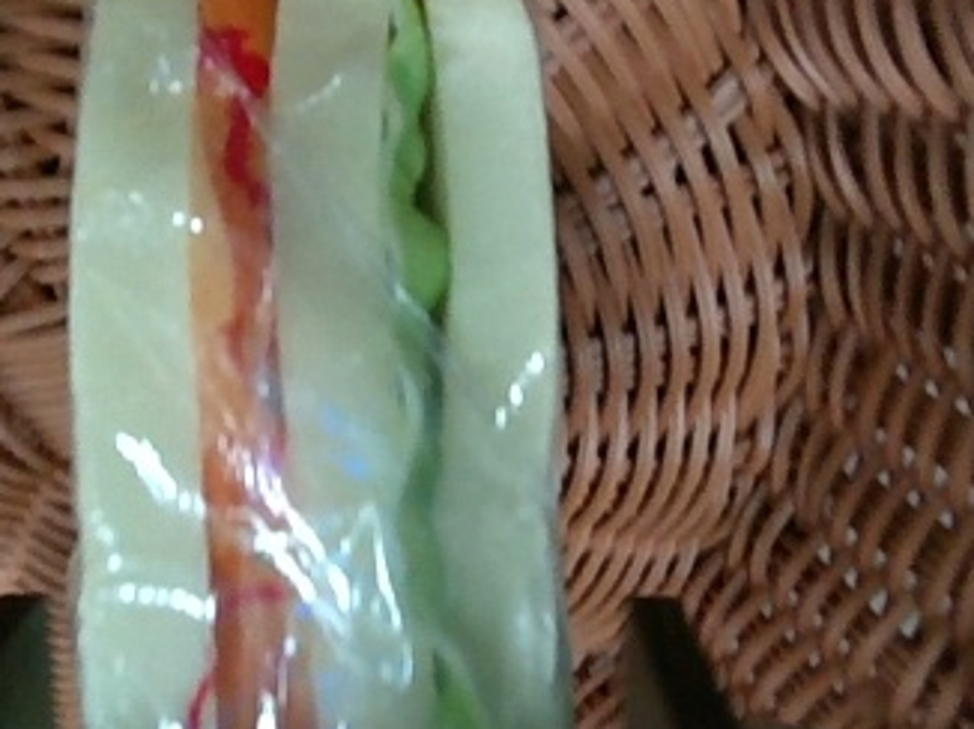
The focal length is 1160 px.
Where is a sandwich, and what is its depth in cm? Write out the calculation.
Location: (321, 482)
Edges: (74, 444), (558, 432)
Apparent size = √((558 − 74)² + (444 − 432)²) = 484 px
True size ≈ 4.9 cm
Distance = focal length × true size ÷ apparent size = 1160 × 4.9 ÷ 484 = 11.7 cm
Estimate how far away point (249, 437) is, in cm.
11.3
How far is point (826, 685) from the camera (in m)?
0.187
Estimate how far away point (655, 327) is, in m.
0.177
